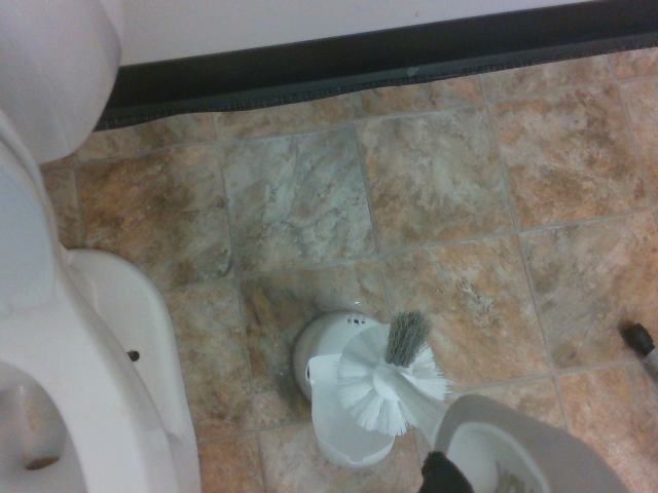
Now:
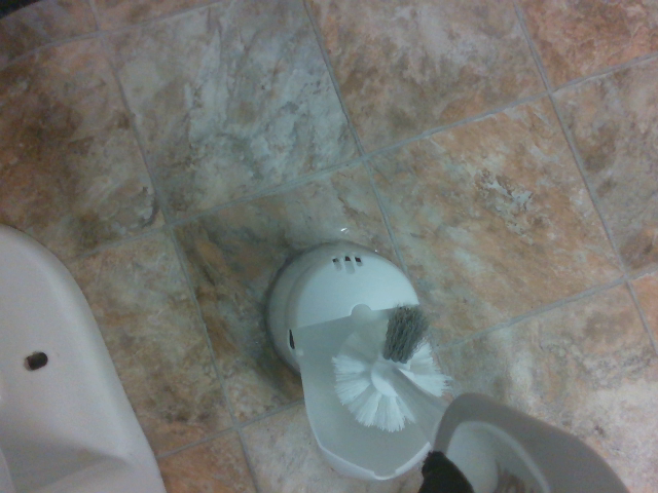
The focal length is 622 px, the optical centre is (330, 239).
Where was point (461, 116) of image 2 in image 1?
[452, 238]
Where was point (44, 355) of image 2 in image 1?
[137, 354]
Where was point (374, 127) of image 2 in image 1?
[390, 235]
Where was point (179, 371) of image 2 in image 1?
[225, 382]
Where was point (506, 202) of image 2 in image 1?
[475, 304]
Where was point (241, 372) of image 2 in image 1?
[267, 391]
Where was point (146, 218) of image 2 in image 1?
[223, 271]
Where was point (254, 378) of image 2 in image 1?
[276, 397]
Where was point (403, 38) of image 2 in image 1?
[420, 178]
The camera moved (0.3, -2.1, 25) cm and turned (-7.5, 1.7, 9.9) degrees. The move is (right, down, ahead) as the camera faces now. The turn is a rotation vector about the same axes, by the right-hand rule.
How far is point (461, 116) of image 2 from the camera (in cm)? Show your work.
Same point in image 1: (452, 238)
Lens distortion: small
Corrected for the turn = (452, 238) rotated by (7.5, -1.7, -9.9) degrees = (425, 137)
Shift in x = 425 - 461 = -36 px
Pixels from centre = 425 - 330 = 95 px
Depth = (focal length · move right - pixels from centre · move ahead) / shift = (622 · 0.3 - 95 · 25) / (-36) = (186.6 - 2375) / (-36) = -2188.4 / (-36) = 60.8 cm
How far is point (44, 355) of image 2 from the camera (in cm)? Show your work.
Same point in image 1: (137, 354)
Lens distortion: small
Corrected for the turn = (137, 354) rotated by (7.5, -1.7, -9.9) degrees = (136, 305)
Shift in x = 136 - 44 = 92 px
Pixels from centre = 136 - 330 = -194 px
Depth = (focal length · move right - pixels from centre · move ahead) / shift = (622 · 0.3 - (-194) · 25) / 92 = (186.6 - (-4850)) / 92 = 5036.6 / 92 = 54.7 cm
